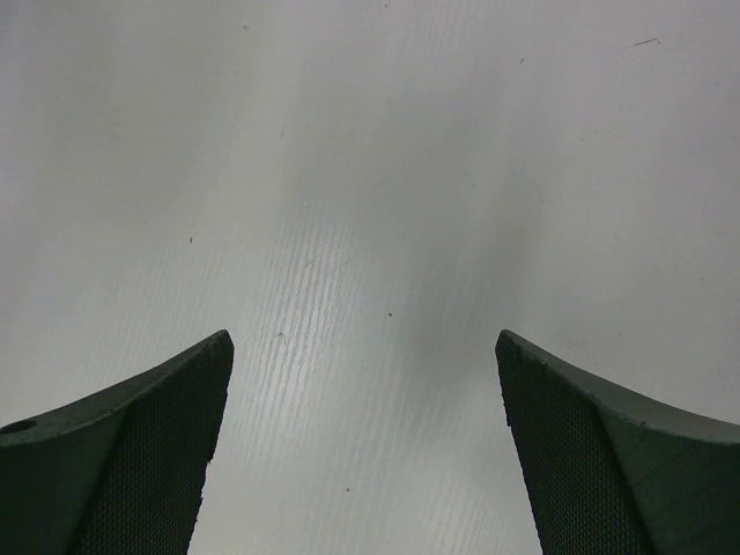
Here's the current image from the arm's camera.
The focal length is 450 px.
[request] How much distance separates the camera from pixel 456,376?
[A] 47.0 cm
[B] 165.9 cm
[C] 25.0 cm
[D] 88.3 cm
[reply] C
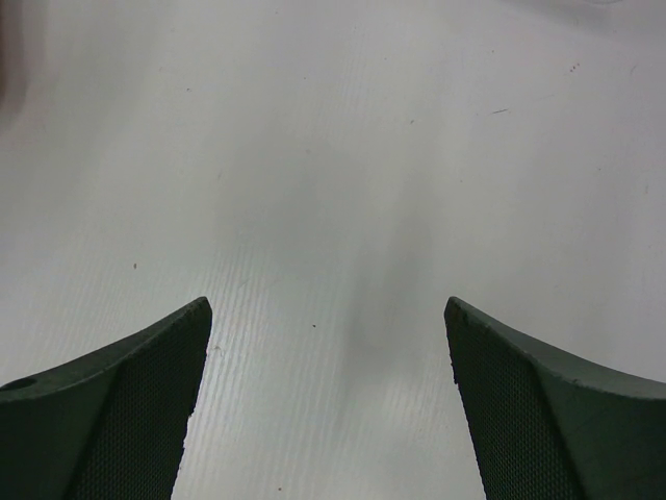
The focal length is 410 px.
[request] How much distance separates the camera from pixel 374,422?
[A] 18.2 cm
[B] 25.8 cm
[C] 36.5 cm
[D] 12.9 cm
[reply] B
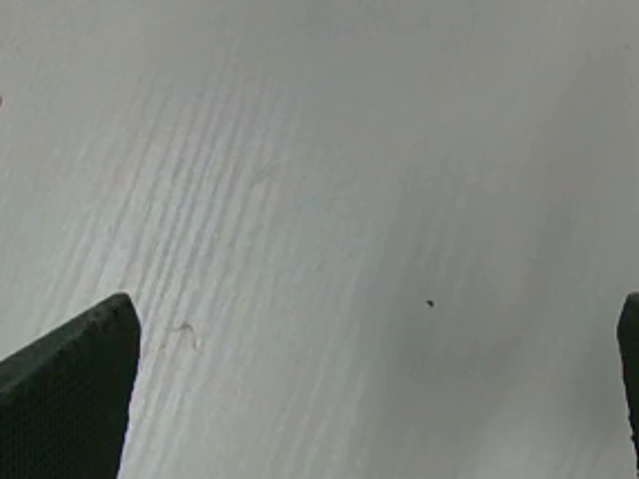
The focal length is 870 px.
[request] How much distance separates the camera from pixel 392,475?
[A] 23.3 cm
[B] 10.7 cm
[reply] A
